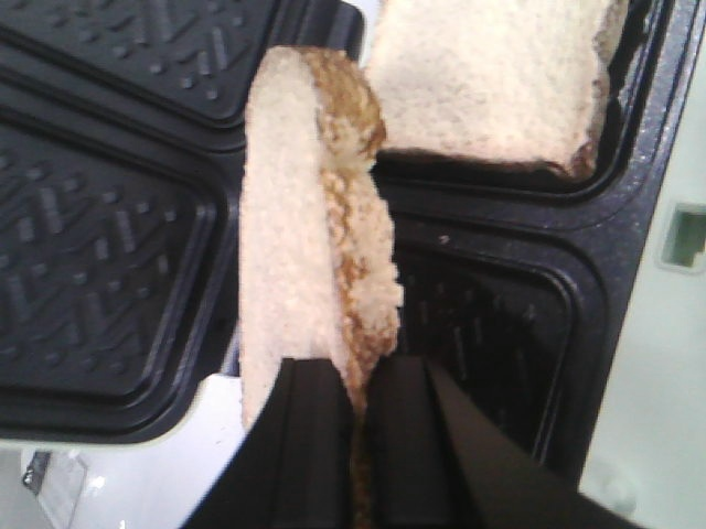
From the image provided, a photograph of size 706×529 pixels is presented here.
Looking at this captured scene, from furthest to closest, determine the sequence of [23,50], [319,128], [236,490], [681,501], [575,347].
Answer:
[23,50]
[575,347]
[681,501]
[319,128]
[236,490]

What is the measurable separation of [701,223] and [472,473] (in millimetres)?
108

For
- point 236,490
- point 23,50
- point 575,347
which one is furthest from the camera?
point 23,50

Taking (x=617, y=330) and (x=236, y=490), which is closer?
(x=236, y=490)

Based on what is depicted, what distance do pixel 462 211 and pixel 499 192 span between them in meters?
0.015

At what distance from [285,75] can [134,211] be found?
0.409 ft

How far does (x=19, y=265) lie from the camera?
199 millimetres

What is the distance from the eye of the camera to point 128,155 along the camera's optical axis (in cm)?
22.1

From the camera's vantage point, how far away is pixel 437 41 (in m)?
0.207

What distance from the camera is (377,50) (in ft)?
0.754

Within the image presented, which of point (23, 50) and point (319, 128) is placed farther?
point (23, 50)

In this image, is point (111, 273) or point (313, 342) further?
point (111, 273)

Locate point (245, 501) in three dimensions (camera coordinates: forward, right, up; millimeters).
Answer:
(72, -14, -33)

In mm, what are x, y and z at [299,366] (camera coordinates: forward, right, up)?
(106, -10, -22)

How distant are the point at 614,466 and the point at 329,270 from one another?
0.318 feet

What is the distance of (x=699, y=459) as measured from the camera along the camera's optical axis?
0.131m

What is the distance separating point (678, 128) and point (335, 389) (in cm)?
12.3

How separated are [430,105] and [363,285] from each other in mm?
116

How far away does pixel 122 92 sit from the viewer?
223mm

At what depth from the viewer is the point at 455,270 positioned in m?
0.193

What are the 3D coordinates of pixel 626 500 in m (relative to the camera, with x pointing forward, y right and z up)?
(0.140, 0.071, -0.064)

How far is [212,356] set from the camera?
9.49 inches

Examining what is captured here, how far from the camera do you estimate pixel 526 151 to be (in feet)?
0.566
